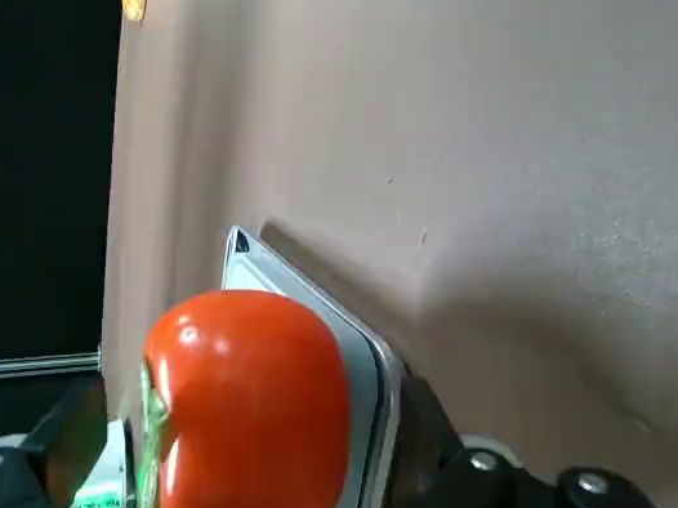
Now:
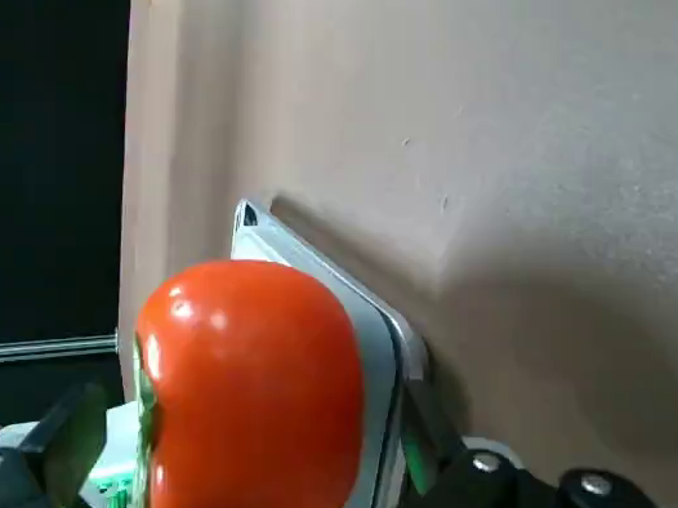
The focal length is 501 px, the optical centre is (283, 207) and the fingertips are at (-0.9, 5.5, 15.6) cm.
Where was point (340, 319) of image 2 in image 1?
[331, 345]
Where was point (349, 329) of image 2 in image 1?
[338, 354]
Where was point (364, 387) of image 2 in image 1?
[350, 404]
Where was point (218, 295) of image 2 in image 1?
[222, 324]
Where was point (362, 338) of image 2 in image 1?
[349, 361]
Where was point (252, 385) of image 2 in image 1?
[252, 403]
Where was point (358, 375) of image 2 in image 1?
[346, 395]
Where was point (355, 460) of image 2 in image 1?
[342, 469]
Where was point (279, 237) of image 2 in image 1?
[269, 264]
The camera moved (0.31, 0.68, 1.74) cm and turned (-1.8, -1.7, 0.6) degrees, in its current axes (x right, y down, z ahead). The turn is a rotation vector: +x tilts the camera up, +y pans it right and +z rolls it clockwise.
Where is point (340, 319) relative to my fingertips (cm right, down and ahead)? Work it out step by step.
Same point in image 1: (331, 345)
Lens distortion: small
Without the rotation = (331, 345) rotated by (1.8, 1.7, -0.6) degrees = (347, 328)
Parallax in y = 328 − 319 = 9 px, too small to triangulate
Estimated depth ≈ 14.5 cm
Right of the camera = (x − centre x) × depth ÷ focal length = (340 − 283) × 14.5 ÷ 501 = 1.6 cm
Down from the camera = (y − centre y) × depth ÷ focal length = (319 − 207) × 14.5 ÷ 501 = 3.2 cm
From the fingertips = (right, down, depth) − fingertips = (1.6, 3.2, 14.5) − (-0.9, 5.5, 15.6) = (2.5, -2.3, -1.1) cm
If I closed now, would that point be between the fingertips? no
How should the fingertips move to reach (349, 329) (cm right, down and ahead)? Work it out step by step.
Same point in image 1: (338, 354)
Lens distortion: small
Without the rotation = (338, 354) rotated by (1.8, 1.7, -0.6) degrees = (354, 337)
Parallax in y = 337 − 329 = 8 px, too small to triangulate
Estimated depth ≈ 14.6 cm
Right of the camera = (x − centre x) × depth ÷ focal length = (349 − 283) × 14.6 ÷ 501 = 1.9 cm
Down from the camera = (y − centre y) × depth ÷ focal length = (329 − 207) × 14.6 ÷ 501 = 3.6 cm
From the fingertips = (right, down, depth) − fingertips = (1.9, 3.6, 14.6) − (-0.9, 5.5, 15.6) = (2.8, -1.9, -1.0) cm
If I closed now, would that point be between the fingertips? no
